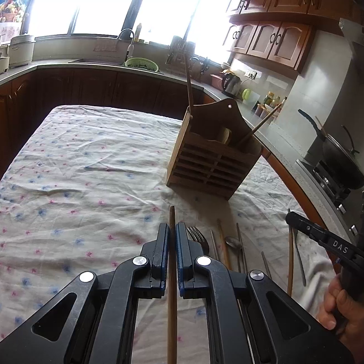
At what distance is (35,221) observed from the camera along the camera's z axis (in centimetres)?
17.7

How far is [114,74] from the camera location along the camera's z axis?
1.060 meters

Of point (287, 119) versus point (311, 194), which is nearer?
point (311, 194)

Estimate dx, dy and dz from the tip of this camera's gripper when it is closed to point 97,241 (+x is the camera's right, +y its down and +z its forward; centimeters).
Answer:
(-10.2, 4.3, 7.2)

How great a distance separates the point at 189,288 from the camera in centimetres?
6.0

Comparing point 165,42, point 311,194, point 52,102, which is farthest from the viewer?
point 165,42

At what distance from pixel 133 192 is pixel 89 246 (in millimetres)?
124

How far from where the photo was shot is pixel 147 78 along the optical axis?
1160mm

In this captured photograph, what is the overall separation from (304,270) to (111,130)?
0.590m

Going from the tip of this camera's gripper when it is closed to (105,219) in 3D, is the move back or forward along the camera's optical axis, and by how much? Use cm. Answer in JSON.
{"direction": "forward", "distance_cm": 10.2}

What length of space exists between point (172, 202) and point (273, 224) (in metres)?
0.250

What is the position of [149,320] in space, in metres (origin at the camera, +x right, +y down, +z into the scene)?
(-0.034, 0.160, 0.150)

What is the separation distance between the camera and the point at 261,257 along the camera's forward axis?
0.911 ft

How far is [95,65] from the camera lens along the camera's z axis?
3.137 ft

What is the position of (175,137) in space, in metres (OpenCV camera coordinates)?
(-0.016, -0.129, 0.495)

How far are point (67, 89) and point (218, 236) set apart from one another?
1.463 metres

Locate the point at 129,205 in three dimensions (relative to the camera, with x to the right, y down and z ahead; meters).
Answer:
(-0.084, 0.037, 0.267)

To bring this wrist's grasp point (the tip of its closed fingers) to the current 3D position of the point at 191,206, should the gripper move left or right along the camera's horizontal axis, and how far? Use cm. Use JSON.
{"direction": "right", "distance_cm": 2.8}

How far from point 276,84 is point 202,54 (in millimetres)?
1026

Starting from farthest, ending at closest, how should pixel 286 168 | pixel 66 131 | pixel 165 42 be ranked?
1. pixel 165 42
2. pixel 286 168
3. pixel 66 131

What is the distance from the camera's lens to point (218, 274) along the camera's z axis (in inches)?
2.48

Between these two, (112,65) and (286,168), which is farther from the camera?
(112,65)

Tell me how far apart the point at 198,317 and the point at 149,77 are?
4.667ft

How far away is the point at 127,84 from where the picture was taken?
45.52 inches

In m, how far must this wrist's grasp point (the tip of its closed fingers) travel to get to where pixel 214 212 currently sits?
0.210

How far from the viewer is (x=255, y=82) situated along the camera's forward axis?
1.466m

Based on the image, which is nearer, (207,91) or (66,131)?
(66,131)
